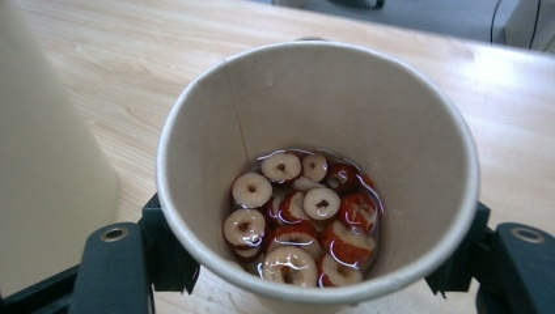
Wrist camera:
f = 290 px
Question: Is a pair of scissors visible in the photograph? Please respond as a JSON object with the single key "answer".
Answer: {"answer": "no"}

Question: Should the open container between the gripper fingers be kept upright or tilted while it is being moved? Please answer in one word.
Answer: Upright

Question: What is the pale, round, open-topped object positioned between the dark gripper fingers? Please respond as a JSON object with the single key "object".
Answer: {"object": "paper cup"}

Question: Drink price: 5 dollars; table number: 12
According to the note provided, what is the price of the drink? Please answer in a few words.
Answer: 5 dollars

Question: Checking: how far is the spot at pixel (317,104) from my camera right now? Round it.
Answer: 5 in or so.

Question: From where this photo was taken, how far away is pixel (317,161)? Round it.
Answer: Around 5 in.

